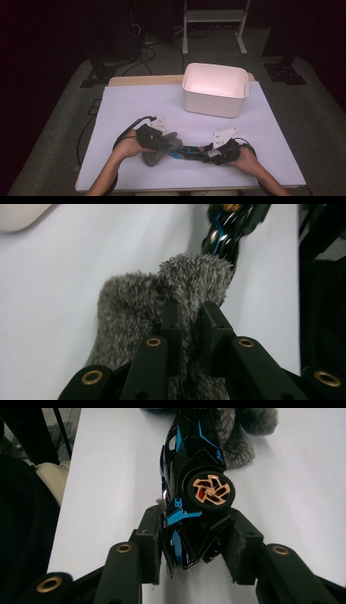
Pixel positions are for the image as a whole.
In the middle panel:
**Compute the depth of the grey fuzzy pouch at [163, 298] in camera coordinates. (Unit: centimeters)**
Somewhere near 10.1 centimeters.

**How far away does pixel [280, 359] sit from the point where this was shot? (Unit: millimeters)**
Approximately 176 millimeters.

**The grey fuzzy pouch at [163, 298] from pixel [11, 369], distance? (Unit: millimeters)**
About 167 millimeters apart.

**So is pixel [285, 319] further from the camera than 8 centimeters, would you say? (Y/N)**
Y

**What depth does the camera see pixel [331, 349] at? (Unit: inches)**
About 9.7 inches from the camera.

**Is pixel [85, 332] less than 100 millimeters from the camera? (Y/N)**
N

